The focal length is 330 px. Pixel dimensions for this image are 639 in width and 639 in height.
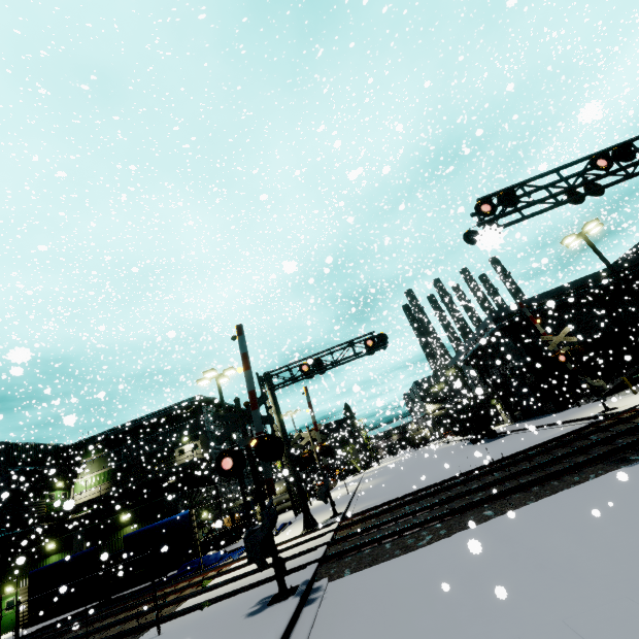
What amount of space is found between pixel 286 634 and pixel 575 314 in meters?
38.3

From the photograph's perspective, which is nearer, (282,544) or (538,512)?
(538,512)

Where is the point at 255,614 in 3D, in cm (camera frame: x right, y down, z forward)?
(-149, 685, 756)

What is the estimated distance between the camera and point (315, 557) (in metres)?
10.7

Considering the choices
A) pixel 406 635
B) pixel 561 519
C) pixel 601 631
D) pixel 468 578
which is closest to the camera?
pixel 601 631

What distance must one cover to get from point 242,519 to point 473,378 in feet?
116

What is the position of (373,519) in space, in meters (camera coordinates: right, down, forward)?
(2.35, 8.77, 14.28)

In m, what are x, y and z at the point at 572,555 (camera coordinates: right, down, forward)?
(4.19, 3.92, 5.44)

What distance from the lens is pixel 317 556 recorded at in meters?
10.7

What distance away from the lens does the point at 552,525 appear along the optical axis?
274 inches

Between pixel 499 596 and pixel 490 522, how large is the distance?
4327 millimetres

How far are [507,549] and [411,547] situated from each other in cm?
304

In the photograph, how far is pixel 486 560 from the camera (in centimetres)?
650

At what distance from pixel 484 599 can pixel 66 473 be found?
45.8 m

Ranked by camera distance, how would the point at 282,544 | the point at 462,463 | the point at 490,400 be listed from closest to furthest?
the point at 282,544
the point at 462,463
the point at 490,400

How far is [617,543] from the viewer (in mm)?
5286

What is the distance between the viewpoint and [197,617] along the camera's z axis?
29.9 ft

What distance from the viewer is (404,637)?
16.3ft

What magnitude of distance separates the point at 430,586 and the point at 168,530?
17.3m

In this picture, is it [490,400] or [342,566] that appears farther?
[490,400]

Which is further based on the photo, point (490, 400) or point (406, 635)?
point (490, 400)

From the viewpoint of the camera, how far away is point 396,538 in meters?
9.92

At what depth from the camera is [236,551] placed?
774 inches
